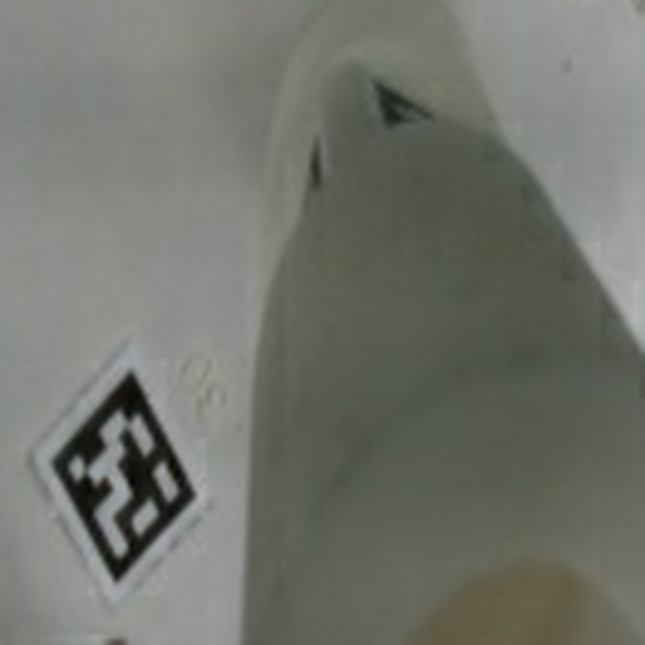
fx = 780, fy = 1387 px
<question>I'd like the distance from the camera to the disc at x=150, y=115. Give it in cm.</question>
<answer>Roughly 14.1 centimeters.</answer>
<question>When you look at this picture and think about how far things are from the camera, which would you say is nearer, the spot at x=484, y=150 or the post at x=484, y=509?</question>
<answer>The post at x=484, y=509 is closer to the camera.</answer>
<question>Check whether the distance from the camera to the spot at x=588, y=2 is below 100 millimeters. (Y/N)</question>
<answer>N</answer>
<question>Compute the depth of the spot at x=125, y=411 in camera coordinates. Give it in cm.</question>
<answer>Roughly 15.4 centimeters from the viewpoint.</answer>
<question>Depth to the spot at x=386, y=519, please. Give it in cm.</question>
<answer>The depth is 5.3 centimeters.</answer>
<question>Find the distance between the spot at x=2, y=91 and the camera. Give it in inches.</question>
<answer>It's 5.5 inches away.</answer>
